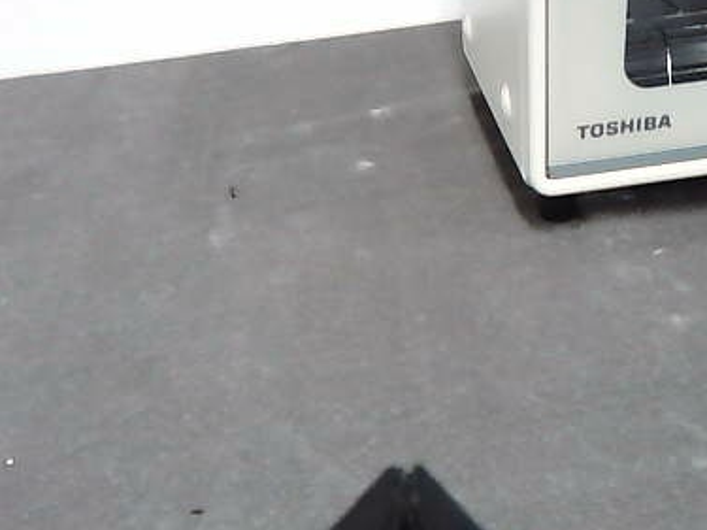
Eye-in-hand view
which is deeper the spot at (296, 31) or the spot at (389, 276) spot at (296, 31)
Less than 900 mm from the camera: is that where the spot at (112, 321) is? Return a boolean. True
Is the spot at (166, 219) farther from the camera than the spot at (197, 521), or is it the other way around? spot at (166, 219)
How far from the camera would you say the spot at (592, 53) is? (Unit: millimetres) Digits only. 358
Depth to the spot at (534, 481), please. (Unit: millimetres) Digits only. 274
